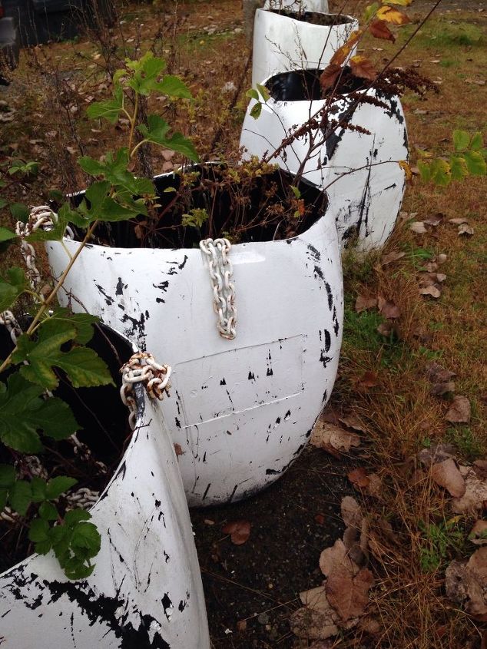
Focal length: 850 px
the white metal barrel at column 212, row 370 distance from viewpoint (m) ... 1.88
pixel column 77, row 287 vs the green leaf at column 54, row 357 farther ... pixel column 77, row 287
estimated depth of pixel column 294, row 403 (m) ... 2.02
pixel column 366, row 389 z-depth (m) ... 2.55
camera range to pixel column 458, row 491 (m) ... 2.23
